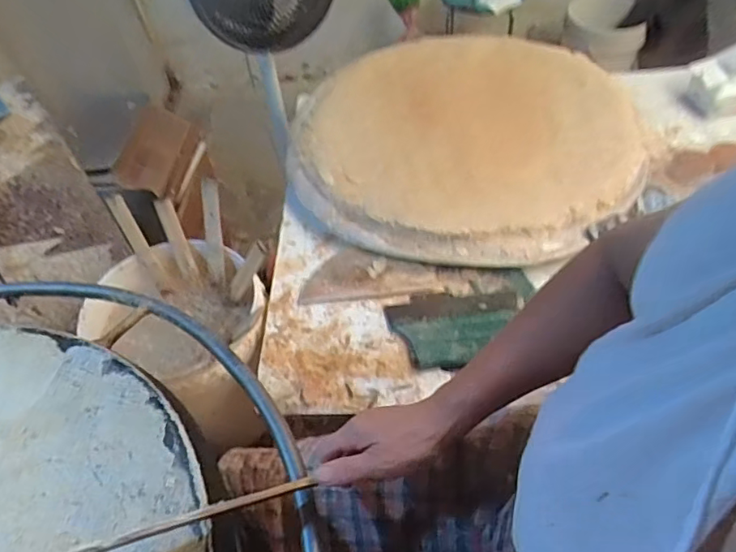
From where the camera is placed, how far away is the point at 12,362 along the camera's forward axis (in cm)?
61.5

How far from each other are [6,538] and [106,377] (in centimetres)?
16.7

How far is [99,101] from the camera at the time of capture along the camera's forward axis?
60.00 inches

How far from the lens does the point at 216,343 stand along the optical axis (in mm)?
641

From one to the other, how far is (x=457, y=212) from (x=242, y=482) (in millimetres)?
553

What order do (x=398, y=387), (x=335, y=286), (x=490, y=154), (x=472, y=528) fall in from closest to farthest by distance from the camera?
(x=472, y=528), (x=398, y=387), (x=335, y=286), (x=490, y=154)

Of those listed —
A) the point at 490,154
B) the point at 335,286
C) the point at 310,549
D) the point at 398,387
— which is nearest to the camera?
the point at 310,549

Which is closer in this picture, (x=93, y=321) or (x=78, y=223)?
(x=93, y=321)

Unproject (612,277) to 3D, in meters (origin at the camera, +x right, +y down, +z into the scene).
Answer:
(0.199, 0.001, 0.446)

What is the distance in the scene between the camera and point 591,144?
989 millimetres

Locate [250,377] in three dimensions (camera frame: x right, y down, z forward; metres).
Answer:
(-0.130, 0.112, 0.604)

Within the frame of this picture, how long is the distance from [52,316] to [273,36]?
2.226 ft

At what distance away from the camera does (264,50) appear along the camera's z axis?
1.091 meters

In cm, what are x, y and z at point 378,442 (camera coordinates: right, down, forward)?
(0.9, 14.3, 47.0)

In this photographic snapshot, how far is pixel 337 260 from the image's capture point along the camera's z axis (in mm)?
913

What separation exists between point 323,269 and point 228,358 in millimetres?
323

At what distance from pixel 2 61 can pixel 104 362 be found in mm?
1246

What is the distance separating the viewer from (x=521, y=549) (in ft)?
1.104

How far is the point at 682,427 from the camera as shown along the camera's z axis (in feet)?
0.882

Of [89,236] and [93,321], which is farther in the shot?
[89,236]

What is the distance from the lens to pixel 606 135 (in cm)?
102.5

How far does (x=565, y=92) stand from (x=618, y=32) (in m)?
1.179

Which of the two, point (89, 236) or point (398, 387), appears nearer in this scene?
point (398, 387)
